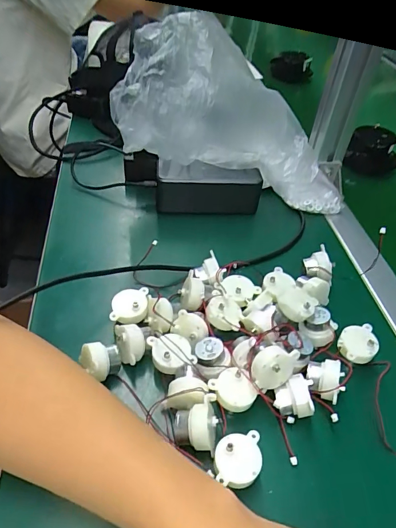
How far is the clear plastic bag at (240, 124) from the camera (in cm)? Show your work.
Edges: (111, 117), (341, 195)
Real span ≈ 29.2 cm
Span in pixels = √((341 - 111)² + (195 - 117)²) = 243 px
Focal length ≈ 390 px
Distance = focal length · real span / span in pixels = 390 · 29.2 / 243 = 46.9 cm
